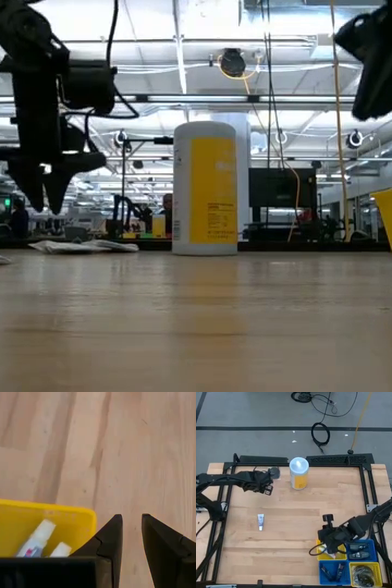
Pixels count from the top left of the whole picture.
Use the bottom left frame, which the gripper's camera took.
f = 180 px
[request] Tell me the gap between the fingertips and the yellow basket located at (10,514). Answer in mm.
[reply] 133
